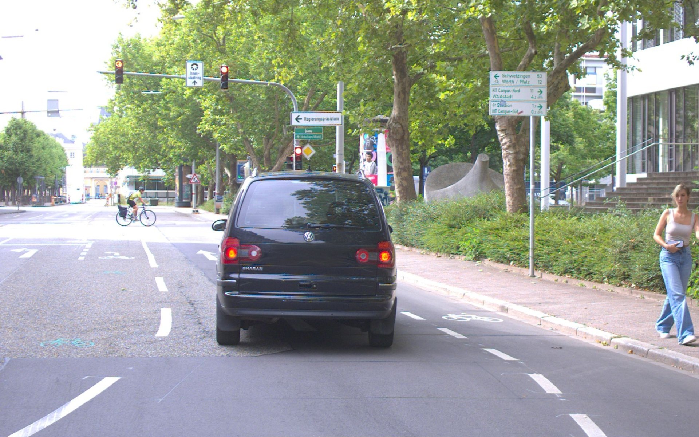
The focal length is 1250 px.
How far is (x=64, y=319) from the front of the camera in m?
14.5

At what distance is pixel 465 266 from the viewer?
2431cm

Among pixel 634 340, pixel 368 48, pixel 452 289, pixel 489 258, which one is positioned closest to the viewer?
pixel 634 340

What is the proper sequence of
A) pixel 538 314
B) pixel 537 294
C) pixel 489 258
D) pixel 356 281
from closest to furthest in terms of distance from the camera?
pixel 356 281
pixel 538 314
pixel 537 294
pixel 489 258

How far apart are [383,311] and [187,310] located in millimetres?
5184

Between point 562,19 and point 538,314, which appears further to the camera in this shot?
point 562,19

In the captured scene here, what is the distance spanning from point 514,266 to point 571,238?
2113 mm

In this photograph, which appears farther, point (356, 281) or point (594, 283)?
point (594, 283)

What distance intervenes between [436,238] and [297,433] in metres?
20.8

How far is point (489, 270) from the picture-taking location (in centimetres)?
2335

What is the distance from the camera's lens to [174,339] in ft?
42.1

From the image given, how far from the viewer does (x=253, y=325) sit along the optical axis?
12035mm

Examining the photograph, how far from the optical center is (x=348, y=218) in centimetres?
1149

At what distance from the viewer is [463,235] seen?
2690cm

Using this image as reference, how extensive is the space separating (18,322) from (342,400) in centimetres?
616

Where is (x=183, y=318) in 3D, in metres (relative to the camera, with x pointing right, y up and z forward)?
(-1.94, -1.24, 14.83)

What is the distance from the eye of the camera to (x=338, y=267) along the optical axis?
11334 millimetres

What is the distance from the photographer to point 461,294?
19820 millimetres

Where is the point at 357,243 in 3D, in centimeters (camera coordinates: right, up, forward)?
(9, -27, 1141)

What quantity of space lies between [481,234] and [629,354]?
12759 mm

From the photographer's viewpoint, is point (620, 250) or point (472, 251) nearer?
point (620, 250)

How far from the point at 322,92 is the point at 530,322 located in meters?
52.4

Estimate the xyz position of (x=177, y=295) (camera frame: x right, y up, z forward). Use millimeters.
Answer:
(-2468, -1172, 18131)
